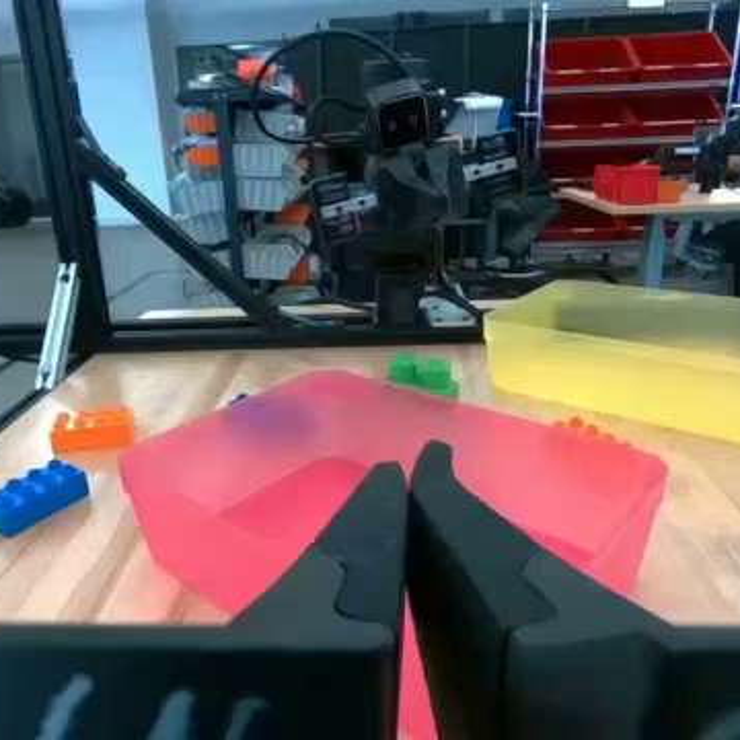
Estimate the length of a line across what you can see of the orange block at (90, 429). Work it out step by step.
True size ~ 6.4 cm
Endpoints: (52, 433), (132, 426)
Size in the image = sqrt((132 - 52)**2 + (433 - 426)**2) = 80 px
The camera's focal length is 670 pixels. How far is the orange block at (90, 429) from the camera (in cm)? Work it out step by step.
Distance from the camera = focal length * true size / size in the image = 670 * 6.4 / 80 = 53.6 cm
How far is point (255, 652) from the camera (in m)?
0.04
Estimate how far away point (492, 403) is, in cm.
59.0
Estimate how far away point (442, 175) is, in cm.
53.5
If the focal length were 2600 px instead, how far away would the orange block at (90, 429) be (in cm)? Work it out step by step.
Distance from the camera = focal length * true size / size in the image = 2600 * 6.4 / 80 = 208.0 cm
